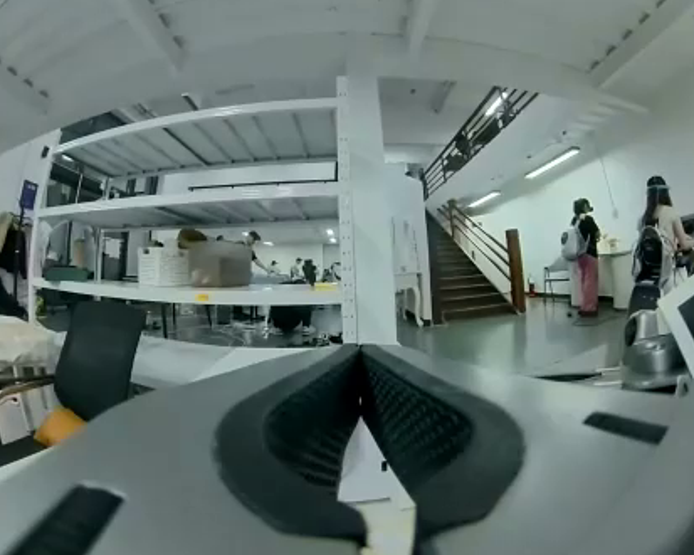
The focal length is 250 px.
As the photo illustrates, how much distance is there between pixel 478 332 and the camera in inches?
110.75

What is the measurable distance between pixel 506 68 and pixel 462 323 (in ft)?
9.843

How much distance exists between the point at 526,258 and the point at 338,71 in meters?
4.483

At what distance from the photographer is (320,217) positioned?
1.516m

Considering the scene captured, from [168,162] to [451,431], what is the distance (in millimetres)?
2000

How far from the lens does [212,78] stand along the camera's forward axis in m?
1.492

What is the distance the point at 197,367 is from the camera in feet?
3.907

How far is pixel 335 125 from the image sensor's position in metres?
1.146

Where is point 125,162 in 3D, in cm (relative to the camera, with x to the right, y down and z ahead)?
(-154.9, -71.3, 131.4)

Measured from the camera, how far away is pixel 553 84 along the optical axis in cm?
146.6

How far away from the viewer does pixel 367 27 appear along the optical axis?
1317 mm

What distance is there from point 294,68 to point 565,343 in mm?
3343

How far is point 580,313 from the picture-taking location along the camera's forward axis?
2597 millimetres

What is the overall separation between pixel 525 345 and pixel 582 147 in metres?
3.119

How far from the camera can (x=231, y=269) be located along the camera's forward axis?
1289mm

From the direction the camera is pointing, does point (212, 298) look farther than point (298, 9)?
No

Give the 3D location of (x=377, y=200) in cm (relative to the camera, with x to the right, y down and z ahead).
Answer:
(17.3, -43.3, 138.8)

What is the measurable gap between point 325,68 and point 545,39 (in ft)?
6.263

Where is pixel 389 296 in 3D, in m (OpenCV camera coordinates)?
(0.228, 0.109, 1.392)

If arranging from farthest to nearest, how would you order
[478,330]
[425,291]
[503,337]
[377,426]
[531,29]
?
[425,291] > [478,330] > [503,337] > [531,29] > [377,426]

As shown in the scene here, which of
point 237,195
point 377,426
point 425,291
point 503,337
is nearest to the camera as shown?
point 377,426

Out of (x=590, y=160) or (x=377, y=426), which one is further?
(x=590, y=160)
